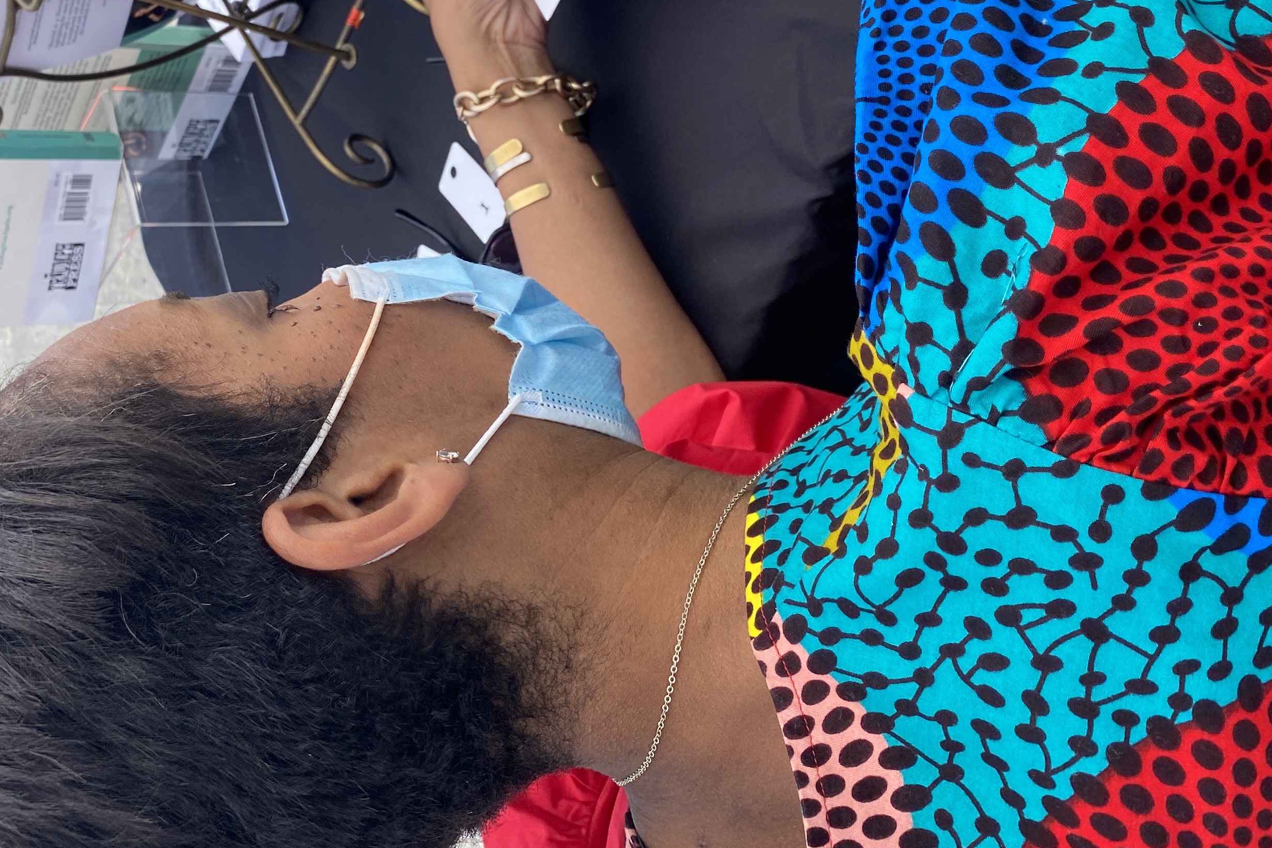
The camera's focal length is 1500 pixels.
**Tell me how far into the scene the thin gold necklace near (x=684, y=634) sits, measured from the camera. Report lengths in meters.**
0.492 m

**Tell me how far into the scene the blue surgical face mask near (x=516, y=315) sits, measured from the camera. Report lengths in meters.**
0.559 m

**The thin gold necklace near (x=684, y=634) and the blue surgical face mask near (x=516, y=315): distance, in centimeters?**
13.2 cm

